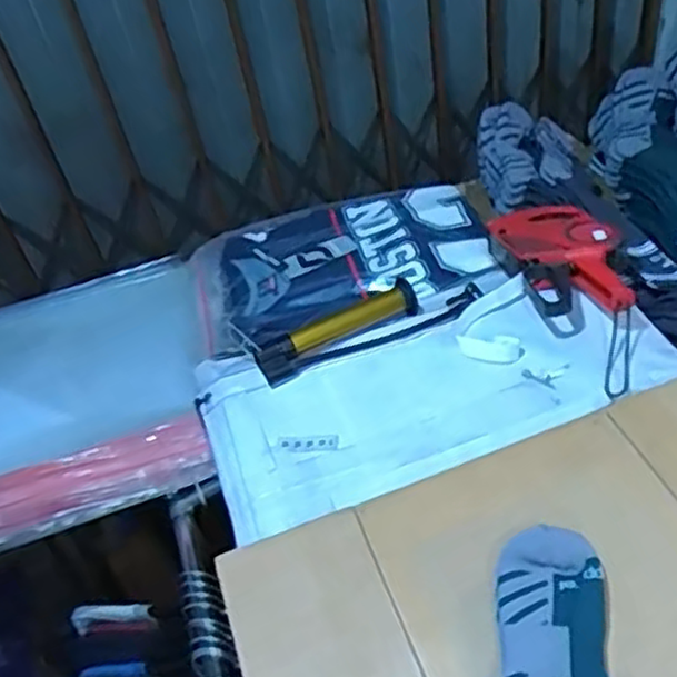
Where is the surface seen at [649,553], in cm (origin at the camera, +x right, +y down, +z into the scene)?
(25.7, 17.7, 63.1)

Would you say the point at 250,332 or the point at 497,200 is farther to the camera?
the point at 497,200

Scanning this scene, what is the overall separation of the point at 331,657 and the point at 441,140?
1.725 m

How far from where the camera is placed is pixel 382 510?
70.8cm

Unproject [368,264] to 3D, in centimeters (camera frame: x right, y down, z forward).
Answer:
(4.1, -9.5, 101.9)

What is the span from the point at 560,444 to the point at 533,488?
5.9 cm

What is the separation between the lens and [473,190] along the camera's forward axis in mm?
1218

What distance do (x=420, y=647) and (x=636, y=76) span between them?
89.4cm

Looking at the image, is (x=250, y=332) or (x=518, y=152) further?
(x=518, y=152)

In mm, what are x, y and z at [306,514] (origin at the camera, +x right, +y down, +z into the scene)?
(-28, 160, 724)

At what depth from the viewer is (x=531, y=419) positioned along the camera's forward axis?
756 millimetres

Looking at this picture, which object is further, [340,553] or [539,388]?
[539,388]

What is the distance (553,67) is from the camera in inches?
82.23

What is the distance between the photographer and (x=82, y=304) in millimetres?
1186

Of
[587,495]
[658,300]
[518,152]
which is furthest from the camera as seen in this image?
[518,152]

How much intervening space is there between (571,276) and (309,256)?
13.63 inches

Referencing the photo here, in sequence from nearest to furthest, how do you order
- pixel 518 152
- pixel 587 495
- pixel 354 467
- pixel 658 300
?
pixel 587 495
pixel 354 467
pixel 658 300
pixel 518 152

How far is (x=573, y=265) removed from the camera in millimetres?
864

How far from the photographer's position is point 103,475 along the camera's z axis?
883 millimetres

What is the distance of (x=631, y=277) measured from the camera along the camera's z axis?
0.922 m

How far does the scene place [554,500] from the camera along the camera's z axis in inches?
26.75

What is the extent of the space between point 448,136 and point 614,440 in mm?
1546

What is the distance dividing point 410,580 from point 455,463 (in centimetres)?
13.3
